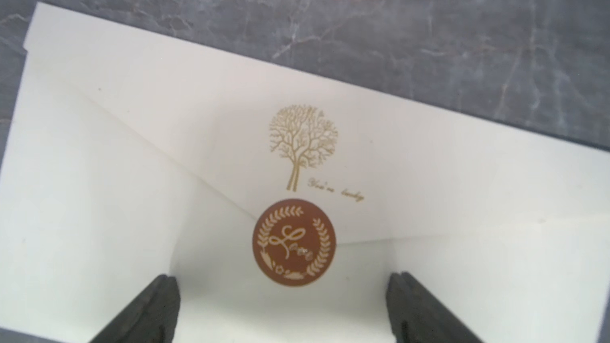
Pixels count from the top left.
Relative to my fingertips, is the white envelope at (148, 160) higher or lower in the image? In the image, the white envelope at (148, 160) appears higher than the fingertips.
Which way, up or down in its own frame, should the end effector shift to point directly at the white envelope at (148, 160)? For pointing at the white envelope at (148, 160), the required vertical shift in the end effector's frame is up.
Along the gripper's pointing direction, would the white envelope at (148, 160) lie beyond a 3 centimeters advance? No
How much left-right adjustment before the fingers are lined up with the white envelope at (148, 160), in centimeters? 4.7 centimeters left to line up with the white envelope at (148, 160).
